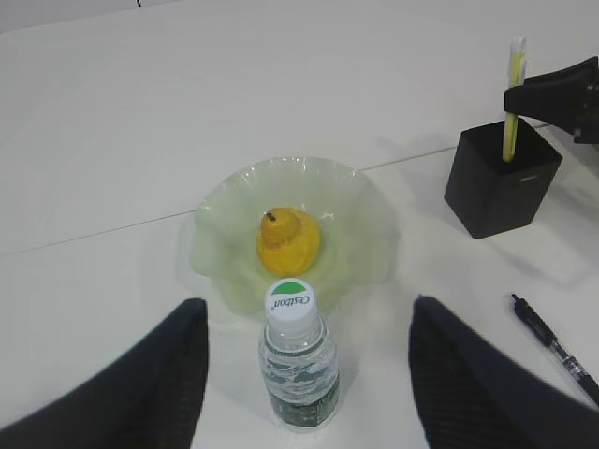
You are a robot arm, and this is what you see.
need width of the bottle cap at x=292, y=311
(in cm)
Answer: 3 cm
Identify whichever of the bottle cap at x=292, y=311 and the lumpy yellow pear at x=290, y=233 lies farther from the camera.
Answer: the lumpy yellow pear
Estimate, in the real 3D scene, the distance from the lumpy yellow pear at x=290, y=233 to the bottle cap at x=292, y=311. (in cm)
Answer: 18 cm
